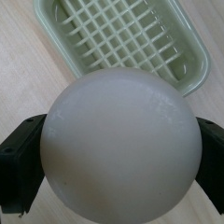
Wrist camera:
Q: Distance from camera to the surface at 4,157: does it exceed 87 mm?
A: No.
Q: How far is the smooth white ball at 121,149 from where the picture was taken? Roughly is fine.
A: 76 mm.
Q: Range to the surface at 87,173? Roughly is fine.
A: 77 mm.
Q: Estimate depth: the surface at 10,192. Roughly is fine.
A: 65 mm.
